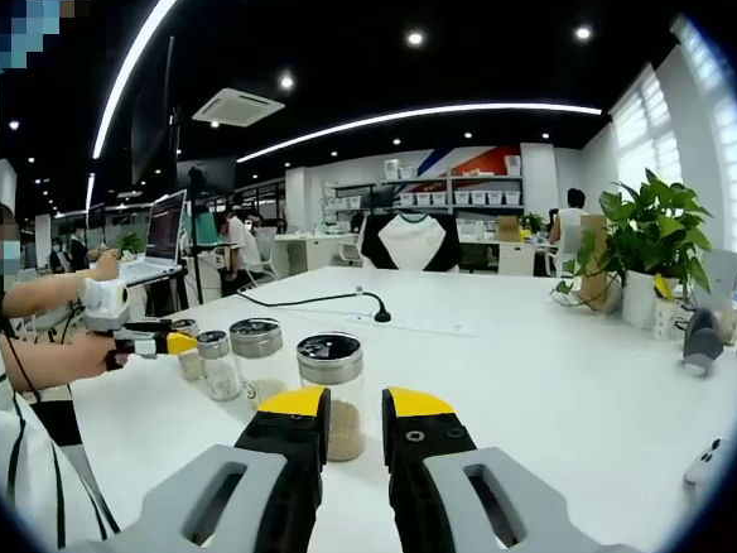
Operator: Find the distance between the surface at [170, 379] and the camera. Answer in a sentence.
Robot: The estimated depth of the surface at [170, 379] from the camera is 1.0ft.
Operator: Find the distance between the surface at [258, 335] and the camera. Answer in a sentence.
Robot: The estimated depth of the surface at [258, 335] from the camera is 0.8ft.
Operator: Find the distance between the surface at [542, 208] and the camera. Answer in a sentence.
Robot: The estimated depth of the surface at [542, 208] from the camera is 12.9ft.
